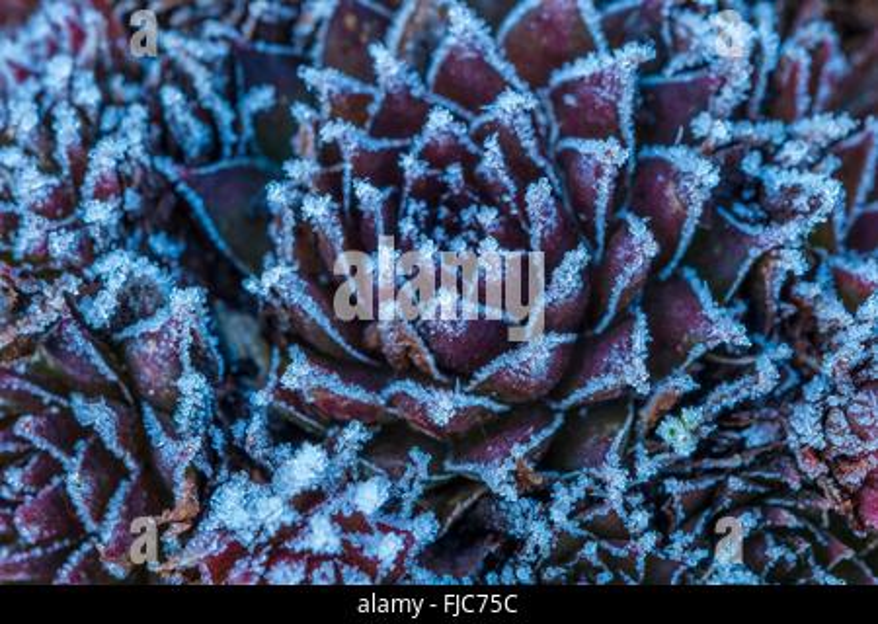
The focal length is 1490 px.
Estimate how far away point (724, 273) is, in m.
0.168
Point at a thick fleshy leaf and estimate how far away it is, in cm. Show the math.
Position in the image: (672, 197)
Edge pixels: (666, 273), (676, 147)
Apparent size = √((676 - 666)² + (273 - 147)²) = 126 px
True size ≈ 1.4 cm
Depth = focal length · true size / apparent size = 1490 · 1.4 / 126 = 16.6 cm
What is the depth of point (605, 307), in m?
0.165
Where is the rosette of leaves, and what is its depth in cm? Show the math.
Position in the image: (309, 517)
Edge pixels: (164, 566), (430, 513)
Apparent size = √((430 - 164)² + (566 - 513)²) = 271 px
True size ≈ 2.8 cm
Depth = focal length · true size / apparent size = 1490 · 2.8 / 271 = 15.4 cm
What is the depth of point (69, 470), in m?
0.163
